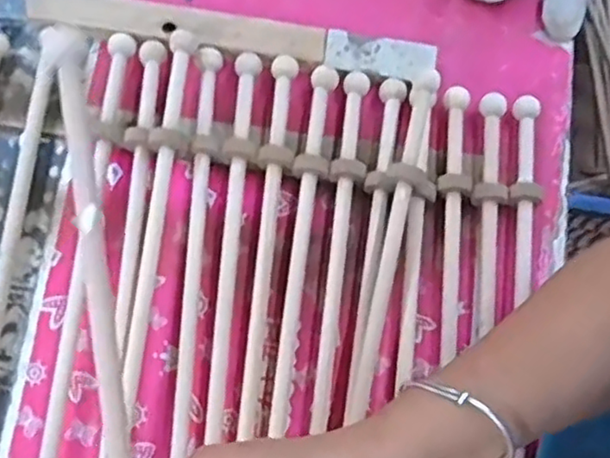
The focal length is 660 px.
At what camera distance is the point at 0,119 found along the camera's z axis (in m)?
0.483

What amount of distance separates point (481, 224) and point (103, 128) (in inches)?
10.46

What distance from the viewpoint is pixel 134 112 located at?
0.489 m

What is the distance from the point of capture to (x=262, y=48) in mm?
487

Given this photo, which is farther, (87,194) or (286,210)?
(286,210)

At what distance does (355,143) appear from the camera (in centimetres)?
47.0

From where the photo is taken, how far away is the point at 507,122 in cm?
48.6

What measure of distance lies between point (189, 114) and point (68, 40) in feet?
0.582

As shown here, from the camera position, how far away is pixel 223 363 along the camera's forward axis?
43.7cm

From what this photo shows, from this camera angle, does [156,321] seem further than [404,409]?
Yes

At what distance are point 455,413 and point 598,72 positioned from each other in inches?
30.90

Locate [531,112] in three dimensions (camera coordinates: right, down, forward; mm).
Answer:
(162, -82, 472)

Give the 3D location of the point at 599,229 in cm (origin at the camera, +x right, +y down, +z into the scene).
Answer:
(37.0, 0.1, 81.7)

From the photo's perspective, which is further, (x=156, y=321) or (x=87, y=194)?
(x=156, y=321)

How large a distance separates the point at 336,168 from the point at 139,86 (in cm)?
15.7

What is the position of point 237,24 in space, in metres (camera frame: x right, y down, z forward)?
(-0.048, -0.147, 0.492)

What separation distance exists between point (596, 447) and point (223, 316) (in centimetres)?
25.1

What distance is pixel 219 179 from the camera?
0.473 m

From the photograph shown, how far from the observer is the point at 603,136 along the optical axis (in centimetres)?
102.4

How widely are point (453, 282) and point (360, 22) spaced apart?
21.4 cm

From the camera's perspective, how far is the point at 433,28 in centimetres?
51.3
